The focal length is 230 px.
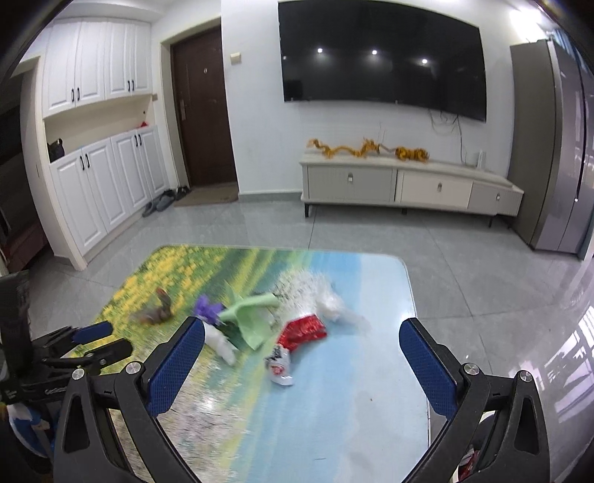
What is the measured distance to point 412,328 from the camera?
9.7cm

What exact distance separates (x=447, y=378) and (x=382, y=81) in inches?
67.20

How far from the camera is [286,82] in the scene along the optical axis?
4.130ft

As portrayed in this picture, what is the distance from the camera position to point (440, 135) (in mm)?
1336

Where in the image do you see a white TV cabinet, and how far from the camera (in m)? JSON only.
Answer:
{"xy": [408, 186], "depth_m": 1.357}

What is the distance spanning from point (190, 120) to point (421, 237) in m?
2.64

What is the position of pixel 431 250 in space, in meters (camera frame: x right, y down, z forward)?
(0.762, -0.018, 1.196)

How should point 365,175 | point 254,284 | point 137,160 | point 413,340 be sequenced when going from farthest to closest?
point 137,160, point 365,175, point 254,284, point 413,340

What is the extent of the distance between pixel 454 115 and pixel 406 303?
5.723 feet

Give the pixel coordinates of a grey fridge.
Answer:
[556, 148]

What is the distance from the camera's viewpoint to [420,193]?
1.36 m

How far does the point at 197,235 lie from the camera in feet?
5.04

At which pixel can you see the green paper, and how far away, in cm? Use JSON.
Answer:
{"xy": [248, 315], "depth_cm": 28.9}

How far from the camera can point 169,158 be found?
2201mm

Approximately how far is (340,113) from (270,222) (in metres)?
0.94

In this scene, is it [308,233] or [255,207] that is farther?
[255,207]

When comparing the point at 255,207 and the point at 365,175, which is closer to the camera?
the point at 365,175

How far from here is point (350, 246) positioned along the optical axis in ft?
4.21

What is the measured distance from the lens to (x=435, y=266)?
3.528 feet

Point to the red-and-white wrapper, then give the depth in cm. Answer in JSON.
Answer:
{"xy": [297, 337], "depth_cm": 27.1}

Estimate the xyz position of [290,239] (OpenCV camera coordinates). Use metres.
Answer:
(-0.069, -0.084, 1.390)
